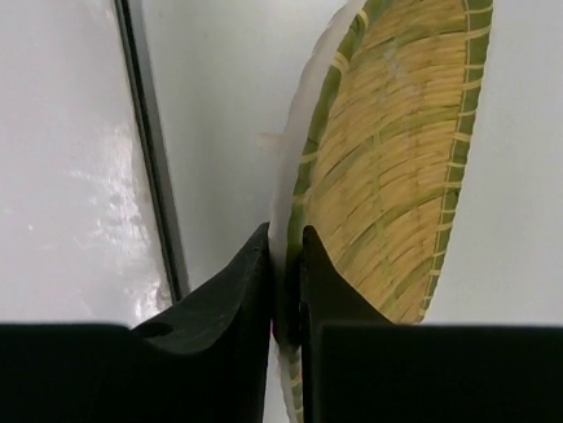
| real distance the spot at (557,27) to the spot at (551,43) | 0.8 centimetres |
| depth of the spot at (203,246) | 31.7 centimetres |
| camera-to-spot at (65,287) distance | 32.2 centimetres |
| viewer distance to the spot at (17,245) | 31.0 centimetres |
| the spot at (370,65) to the spot at (65,287) dist | 23.9 centimetres |
| the spot at (370,65) camera depth | 18.2 centimetres |
| distance the spot at (17,245) to the spot at (132,162) | 9.0 centimetres |
